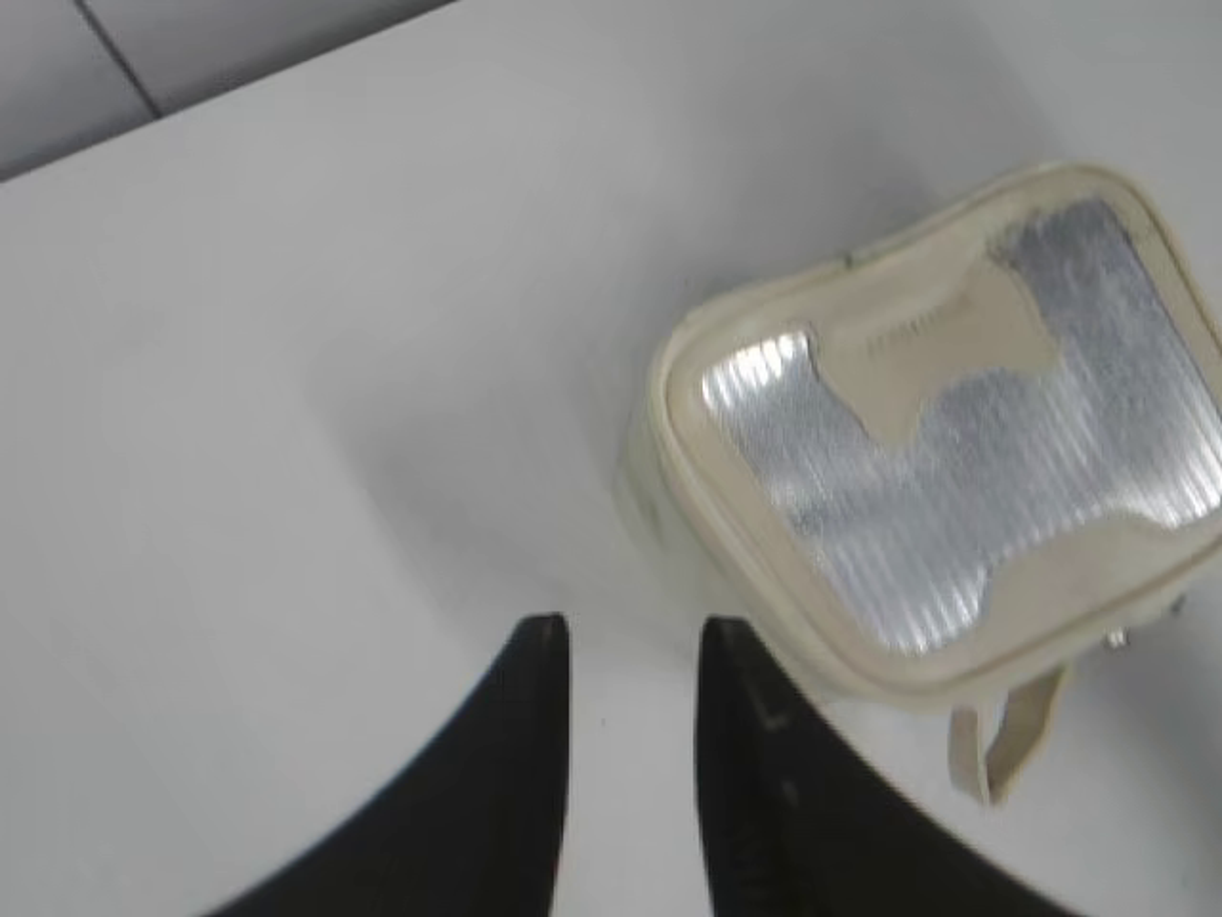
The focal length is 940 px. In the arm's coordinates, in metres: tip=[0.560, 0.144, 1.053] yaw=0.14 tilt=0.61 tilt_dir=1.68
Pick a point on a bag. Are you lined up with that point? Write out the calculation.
Bag: at (936, 419)
Going straight down, the gripper lands at: (602, 666)
Error right in the picture ≈ 0.098 m
Error up in the picture ≈ 0.075 m
Picture right, in the arm's axes = (cos(yaw), sin(yaw)) = (cos(0.14), sin(0.14)) = (0.990, 0.140)
Picture up, in the arm's axes = (-sin(yaw), cos(yaw)) = (-0.140, 0.990)
Move = error right × picture right + error up × picture up = 0.098 × (0.990, 0.140) + 0.075 × (-0.140, 0.990) = (0.087, 0.088) m
New position = tip + move = (0.560, 0.144) + (0.087, 0.088) = (0.647, 0.232) m
Distance to move = √(0.087² + 0.088²) = 0.124 m
Lined up (within 0.02 m)? 0.124 ≥ 0.02, so no
